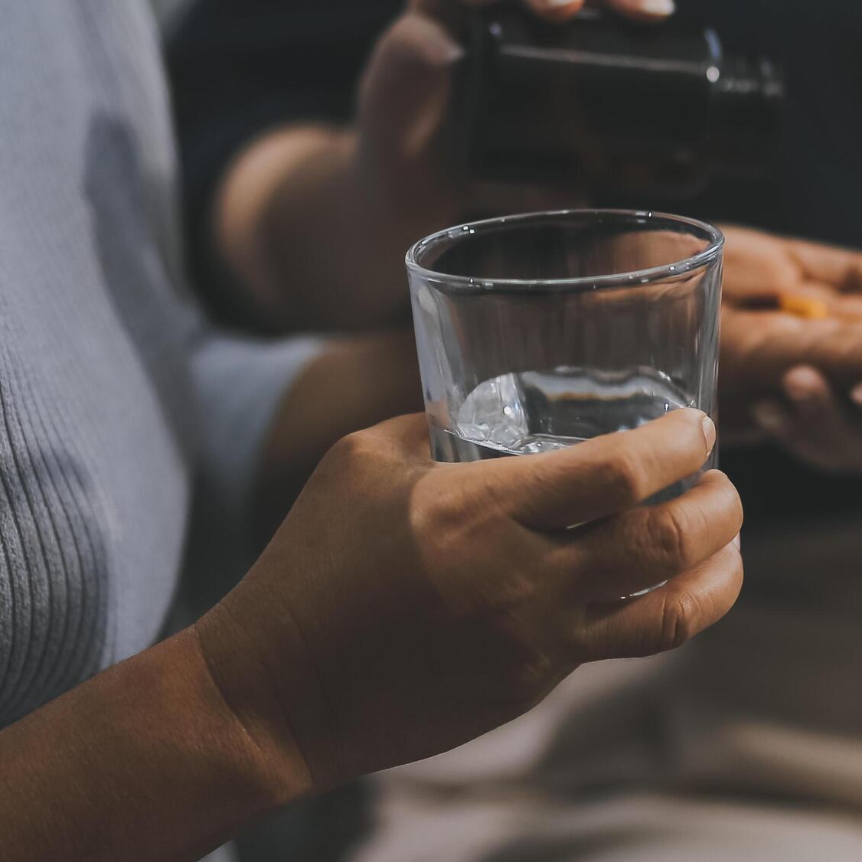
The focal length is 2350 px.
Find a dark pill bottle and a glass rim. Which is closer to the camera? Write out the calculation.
Dark pill bottle: pixel (612, 104), depth ≈ 70.2 cm
Glass rim: pixel (565, 282), depth ≈ 58.8 cm
Comparison: 58.8 < 70.2
Closer: glass rim
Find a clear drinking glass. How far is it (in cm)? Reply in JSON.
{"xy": [563, 327], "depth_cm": 59.8}
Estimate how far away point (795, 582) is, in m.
1.036
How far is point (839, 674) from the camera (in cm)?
102.2
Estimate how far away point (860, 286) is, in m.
0.815
